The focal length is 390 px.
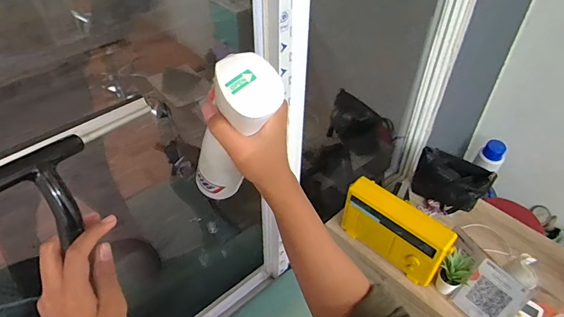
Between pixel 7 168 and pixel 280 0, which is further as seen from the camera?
pixel 280 0

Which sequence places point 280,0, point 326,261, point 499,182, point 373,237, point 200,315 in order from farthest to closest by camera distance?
point 499,182 > point 200,315 > point 373,237 > point 280,0 > point 326,261

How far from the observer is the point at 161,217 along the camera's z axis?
185.7 centimetres

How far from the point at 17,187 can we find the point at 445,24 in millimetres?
2555

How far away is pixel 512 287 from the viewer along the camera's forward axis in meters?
0.858

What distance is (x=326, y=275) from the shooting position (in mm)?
397

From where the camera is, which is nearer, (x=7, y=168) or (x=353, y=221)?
(x=7, y=168)

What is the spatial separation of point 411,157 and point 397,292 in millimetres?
765

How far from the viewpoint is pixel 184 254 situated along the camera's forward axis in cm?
186.6

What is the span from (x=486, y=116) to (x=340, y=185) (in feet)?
2.996

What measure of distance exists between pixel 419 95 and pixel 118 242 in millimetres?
1383

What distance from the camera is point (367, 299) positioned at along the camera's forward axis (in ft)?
1.348

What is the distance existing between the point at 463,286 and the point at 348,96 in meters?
1.010

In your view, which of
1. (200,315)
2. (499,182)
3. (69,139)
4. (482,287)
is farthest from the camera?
(499,182)

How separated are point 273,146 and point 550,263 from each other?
1312 millimetres

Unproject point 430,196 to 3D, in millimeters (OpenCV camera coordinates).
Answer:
(569, 145, 1471)

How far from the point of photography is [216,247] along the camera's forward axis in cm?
193.3

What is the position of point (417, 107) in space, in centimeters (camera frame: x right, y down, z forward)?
(52.7, -20.0, 149.9)

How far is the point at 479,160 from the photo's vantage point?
1.957 meters

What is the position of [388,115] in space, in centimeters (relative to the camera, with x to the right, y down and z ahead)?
(70.6, -28.3, 253.5)

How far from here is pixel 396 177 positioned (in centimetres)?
172.9

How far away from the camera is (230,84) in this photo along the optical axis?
11.49 inches

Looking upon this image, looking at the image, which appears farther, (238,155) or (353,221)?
(353,221)
